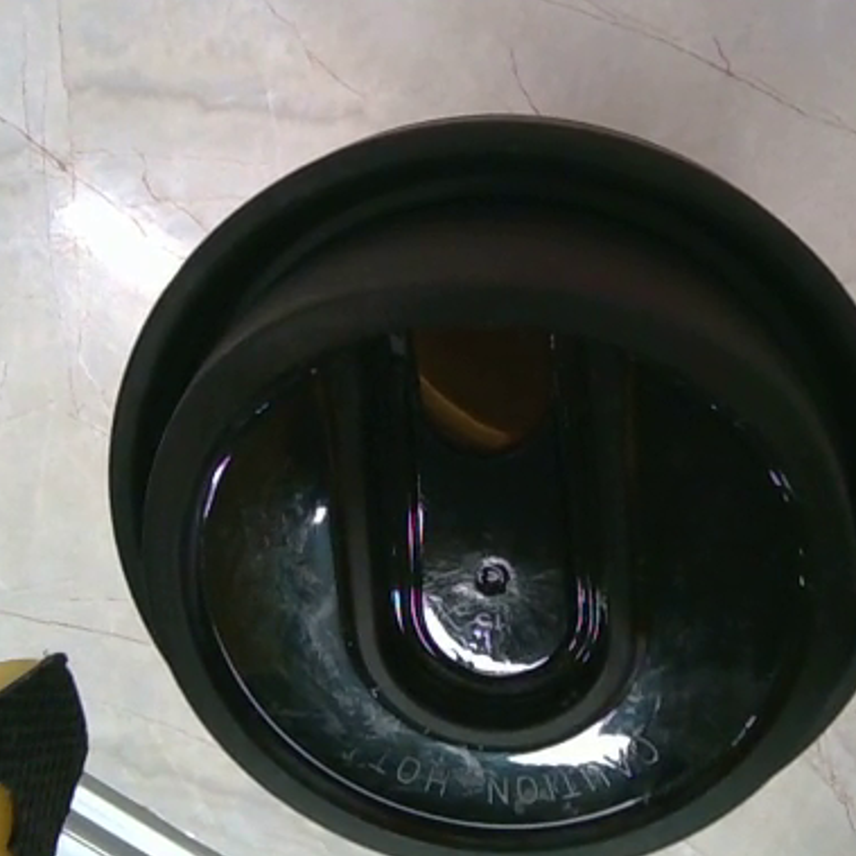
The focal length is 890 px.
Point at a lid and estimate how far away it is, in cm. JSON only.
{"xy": [466, 319], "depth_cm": 7.7}
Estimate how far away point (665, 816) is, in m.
0.10
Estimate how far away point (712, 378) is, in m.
0.08
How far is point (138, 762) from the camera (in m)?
0.25
